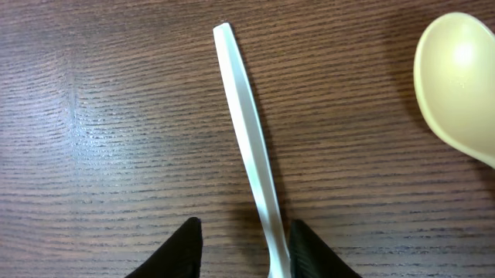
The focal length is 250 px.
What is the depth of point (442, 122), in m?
0.09
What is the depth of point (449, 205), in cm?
9.5
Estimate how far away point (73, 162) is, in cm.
12.0
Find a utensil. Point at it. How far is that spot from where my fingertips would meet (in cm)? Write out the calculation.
Where the fingertips would meet: at (244, 230), depth: about 9.5 cm
Utensil: at (243, 112), depth: about 10.6 cm
Ahead = object depth - fingertip depth = 10.6 - 9.5 = 1.1 cm
Right of the fingertips: about -0.1 cm
Down from the fingertips: about -4.6 cm
Total distance = sqrt(ahead^2 + right^2 + down^2) = sqrt(1.1^2 + (-0.1)^2 + (-4.6)^2) = 4.7 cm
